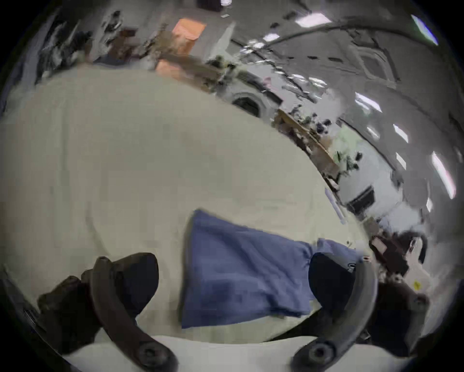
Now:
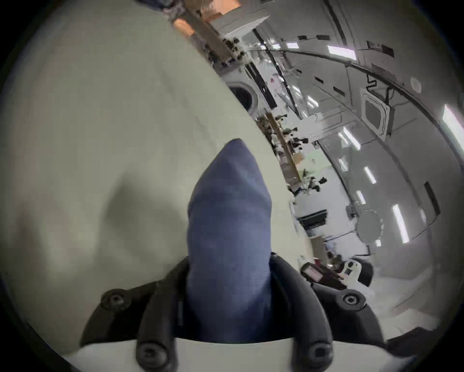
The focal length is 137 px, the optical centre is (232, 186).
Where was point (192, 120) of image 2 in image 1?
[194, 148]
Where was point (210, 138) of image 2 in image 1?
[216, 156]
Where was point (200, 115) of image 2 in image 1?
[202, 141]
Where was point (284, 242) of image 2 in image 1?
[323, 232]
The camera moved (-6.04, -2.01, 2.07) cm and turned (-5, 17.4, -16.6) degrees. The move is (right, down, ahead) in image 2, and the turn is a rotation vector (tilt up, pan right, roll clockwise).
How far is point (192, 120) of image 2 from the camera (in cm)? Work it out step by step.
In image 1: (194, 148)
Lens distortion: too large to triangulate
Depth ≈ 22.6 cm
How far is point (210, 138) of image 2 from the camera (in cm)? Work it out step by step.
In image 1: (216, 156)
Lens distortion: small
Without the rotation = (216, 156) rotated by (5, -17.4, 16.6) degrees = (183, 130)
Parallax in x = 183 − 210 = -27 px
Pixels from centre = 183 − 232 = -49 px
Depth = (focal length × move right − pixels from centre × move ahead) ÷ parallax = (137 × (-6.04) − (-49) × 2.07) ÷ (-27) = (-827.48 − (-101.43)) ÷ (-27) = -726.05 ÷ (-27) = 26.9 cm
